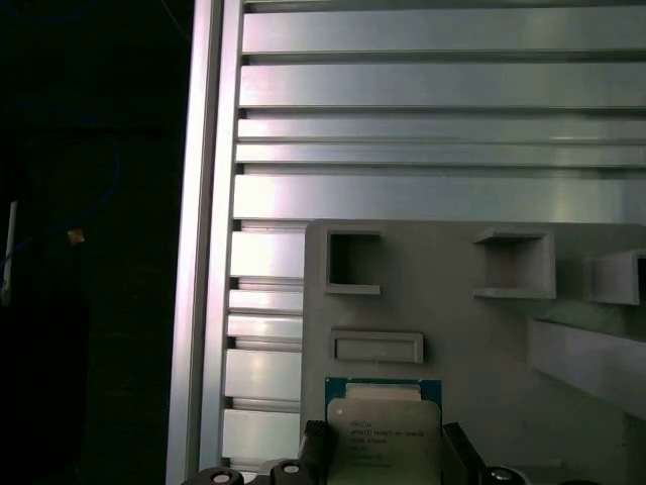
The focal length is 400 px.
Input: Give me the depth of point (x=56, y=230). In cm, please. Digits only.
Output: 114.4
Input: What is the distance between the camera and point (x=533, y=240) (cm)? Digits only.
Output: 22.6
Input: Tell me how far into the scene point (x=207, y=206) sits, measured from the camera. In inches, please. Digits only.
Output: 11.1
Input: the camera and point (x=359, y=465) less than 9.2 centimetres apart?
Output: Nope
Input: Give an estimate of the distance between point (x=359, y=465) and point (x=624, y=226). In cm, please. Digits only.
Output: 23.1
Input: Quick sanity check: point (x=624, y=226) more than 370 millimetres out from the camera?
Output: Nope
